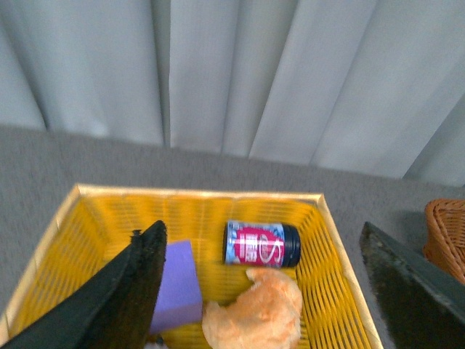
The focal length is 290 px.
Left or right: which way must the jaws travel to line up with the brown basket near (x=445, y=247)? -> Right
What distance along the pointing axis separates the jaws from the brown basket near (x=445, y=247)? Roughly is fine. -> 16 cm
